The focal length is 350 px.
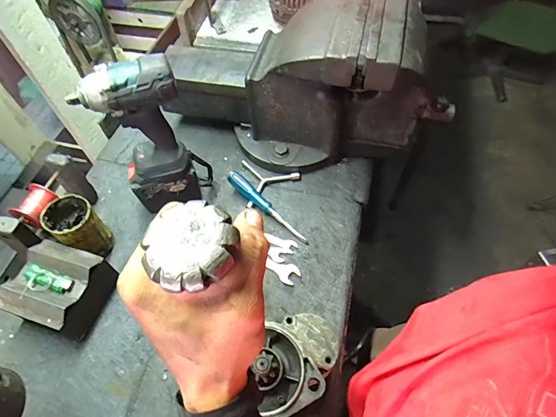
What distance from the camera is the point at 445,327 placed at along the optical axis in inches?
15.77

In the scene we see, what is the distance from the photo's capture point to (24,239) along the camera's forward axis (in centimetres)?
55.4

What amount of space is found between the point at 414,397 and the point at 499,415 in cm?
14.0

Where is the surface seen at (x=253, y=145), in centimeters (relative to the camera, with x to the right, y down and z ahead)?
(-5.3, -13.6, 74.9)

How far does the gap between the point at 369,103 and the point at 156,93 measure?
361mm

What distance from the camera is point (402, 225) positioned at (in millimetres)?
1657

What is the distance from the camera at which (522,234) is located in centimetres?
161.0

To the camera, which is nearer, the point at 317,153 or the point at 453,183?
the point at 317,153

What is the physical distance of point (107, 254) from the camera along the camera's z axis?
2.102 feet

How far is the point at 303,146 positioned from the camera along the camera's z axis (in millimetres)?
726

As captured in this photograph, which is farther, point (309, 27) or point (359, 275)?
point (359, 275)

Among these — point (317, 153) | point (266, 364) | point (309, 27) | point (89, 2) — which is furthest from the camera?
point (89, 2)

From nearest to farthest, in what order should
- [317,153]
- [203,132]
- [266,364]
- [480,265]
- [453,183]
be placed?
[266,364] → [317,153] → [203,132] → [480,265] → [453,183]

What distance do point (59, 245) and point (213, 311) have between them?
50.9 cm

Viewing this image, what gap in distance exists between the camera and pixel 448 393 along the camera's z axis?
31.7cm

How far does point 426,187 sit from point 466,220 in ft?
0.766

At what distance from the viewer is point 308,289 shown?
2.015ft

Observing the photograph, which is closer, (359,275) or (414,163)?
(359,275)

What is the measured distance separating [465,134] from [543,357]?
1.955 meters

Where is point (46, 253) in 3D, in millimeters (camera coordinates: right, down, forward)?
(-370, 71, 552)

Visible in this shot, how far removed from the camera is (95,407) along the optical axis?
514mm

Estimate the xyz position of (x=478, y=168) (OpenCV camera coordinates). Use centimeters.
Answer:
(101.8, -20.5, 182.1)

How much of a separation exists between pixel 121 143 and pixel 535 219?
175.4cm
